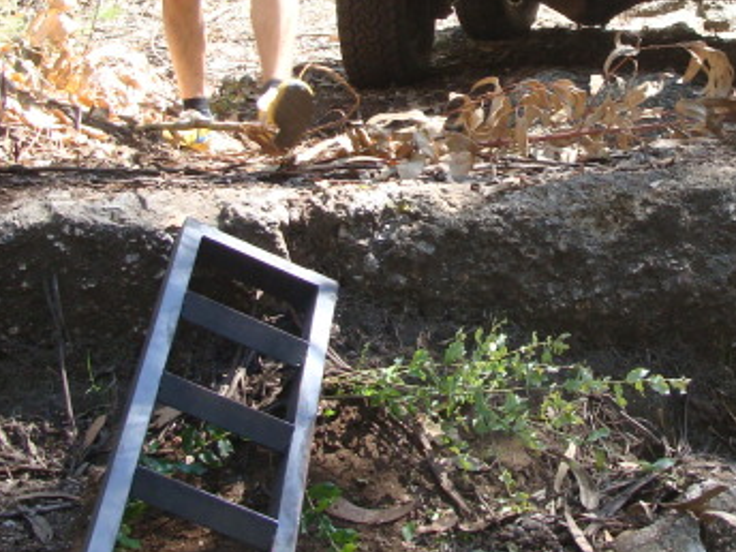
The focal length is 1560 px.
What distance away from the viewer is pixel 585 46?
6610 millimetres

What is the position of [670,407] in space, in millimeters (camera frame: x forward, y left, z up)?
(3223, -627, -274)

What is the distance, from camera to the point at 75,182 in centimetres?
336

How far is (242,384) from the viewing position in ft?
10.2

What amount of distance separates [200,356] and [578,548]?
0.84m

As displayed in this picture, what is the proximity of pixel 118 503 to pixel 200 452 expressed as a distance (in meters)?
0.44

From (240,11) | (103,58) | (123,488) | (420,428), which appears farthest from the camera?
(240,11)

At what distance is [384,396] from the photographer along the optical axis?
3.01 metres

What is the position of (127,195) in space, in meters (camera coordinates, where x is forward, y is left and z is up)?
(3.25, 0.49, 0.17)

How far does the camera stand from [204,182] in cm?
341

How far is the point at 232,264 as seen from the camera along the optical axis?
3.07 metres

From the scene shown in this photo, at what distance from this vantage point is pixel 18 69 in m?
4.96

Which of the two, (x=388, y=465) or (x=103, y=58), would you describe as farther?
(x=103, y=58)

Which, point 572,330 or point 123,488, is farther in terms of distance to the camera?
point 572,330

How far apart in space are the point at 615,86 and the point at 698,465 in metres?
1.75

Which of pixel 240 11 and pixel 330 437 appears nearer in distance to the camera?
pixel 330 437

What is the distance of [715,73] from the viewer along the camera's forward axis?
4355 mm

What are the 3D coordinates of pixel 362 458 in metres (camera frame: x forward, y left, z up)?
(3.01, 0.01, -0.34)

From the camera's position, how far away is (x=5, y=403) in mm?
3130

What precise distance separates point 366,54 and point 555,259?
2.60 meters

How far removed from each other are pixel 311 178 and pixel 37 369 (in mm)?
704

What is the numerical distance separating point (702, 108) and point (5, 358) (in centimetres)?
190

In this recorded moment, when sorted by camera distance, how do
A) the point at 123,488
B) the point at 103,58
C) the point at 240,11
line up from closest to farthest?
1. the point at 123,488
2. the point at 103,58
3. the point at 240,11
